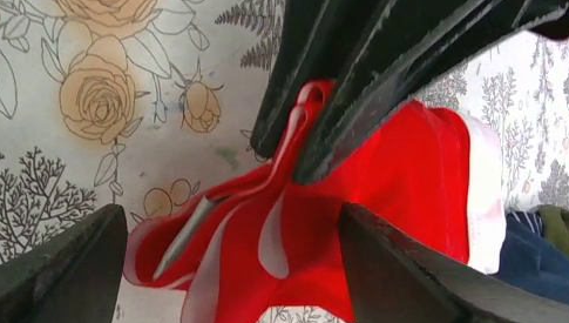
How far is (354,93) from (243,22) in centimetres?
9.2

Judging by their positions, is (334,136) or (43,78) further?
(43,78)

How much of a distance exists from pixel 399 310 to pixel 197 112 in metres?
0.11

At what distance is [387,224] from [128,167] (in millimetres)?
90

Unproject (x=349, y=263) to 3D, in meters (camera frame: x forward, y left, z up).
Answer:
(0.141, -0.017, -0.028)

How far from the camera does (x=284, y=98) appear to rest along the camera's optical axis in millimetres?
129

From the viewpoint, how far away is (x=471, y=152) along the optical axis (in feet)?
0.78

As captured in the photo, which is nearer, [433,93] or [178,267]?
[178,267]

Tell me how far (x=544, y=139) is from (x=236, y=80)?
0.29 metres

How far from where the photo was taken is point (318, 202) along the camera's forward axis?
0.15 m

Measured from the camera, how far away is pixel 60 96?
151 mm

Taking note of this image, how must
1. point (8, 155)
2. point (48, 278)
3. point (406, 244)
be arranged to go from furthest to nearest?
1. point (8, 155)
2. point (406, 244)
3. point (48, 278)

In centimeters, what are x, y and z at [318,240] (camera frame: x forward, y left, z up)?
(15.2, -1.0, -2.3)

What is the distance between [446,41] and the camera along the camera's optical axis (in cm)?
12.9

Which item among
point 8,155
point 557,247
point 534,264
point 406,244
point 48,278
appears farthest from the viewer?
point 557,247

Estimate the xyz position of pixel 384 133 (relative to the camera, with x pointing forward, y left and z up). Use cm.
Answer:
(18.5, -3.5, 1.0)

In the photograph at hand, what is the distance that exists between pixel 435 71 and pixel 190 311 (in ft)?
0.32

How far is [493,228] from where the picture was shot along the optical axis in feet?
0.83

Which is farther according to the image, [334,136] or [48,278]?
[334,136]

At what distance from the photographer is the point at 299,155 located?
12.9cm

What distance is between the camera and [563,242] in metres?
0.35

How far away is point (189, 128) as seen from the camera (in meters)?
0.18

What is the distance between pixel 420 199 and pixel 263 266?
81mm
